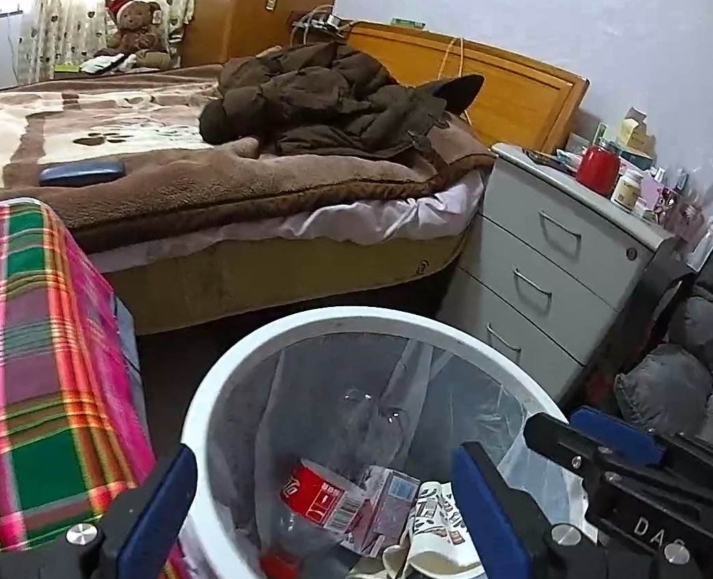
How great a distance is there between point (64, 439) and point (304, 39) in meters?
1.96

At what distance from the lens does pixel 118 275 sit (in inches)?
20.20

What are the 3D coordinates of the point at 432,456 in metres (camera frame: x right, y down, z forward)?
(0.066, 0.138, 0.333)

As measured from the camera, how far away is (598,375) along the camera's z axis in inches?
26.09

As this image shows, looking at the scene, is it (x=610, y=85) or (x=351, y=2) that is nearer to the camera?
(x=610, y=85)

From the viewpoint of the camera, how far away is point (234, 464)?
0.25m

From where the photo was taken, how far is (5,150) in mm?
609

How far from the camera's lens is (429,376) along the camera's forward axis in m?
0.32

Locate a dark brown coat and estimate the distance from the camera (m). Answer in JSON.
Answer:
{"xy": [328, 99], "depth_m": 0.823}

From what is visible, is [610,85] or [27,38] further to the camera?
[27,38]

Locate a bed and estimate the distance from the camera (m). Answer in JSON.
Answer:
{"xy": [163, 175], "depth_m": 0.553}

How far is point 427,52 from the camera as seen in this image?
135.0 centimetres

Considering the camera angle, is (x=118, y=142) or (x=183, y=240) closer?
(x=183, y=240)

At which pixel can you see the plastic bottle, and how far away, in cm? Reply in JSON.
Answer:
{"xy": [321, 503], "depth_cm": 25.3}

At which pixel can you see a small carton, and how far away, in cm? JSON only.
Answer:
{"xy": [387, 507], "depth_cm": 28.3}

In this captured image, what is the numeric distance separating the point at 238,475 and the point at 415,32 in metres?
1.61

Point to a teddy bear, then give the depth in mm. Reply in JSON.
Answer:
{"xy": [132, 27], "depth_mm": 1841}

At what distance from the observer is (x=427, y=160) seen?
867mm

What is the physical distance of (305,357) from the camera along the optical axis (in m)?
0.28

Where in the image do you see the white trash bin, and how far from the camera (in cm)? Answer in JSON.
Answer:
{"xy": [218, 387], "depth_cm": 20.9}

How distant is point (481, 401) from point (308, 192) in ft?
1.56

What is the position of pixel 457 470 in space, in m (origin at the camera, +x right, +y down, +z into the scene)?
(0.029, 0.049, 0.108)

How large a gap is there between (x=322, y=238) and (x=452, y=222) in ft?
0.97
